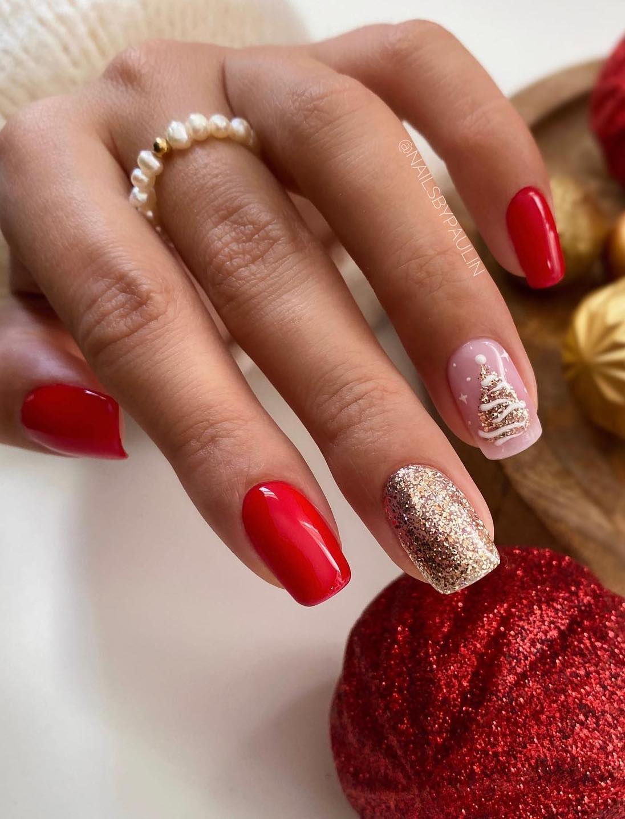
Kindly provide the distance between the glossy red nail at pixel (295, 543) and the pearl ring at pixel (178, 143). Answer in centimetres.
approx 5.8 centimetres
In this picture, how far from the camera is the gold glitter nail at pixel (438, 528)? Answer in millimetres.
About 109 millimetres.
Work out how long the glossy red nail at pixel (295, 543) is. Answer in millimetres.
Best guess, 15 millimetres.
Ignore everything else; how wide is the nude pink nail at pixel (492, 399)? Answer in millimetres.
About 9 millimetres, judging by the image.
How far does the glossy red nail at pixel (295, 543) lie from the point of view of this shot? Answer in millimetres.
111 millimetres.
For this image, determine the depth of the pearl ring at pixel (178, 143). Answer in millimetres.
131 millimetres or so.
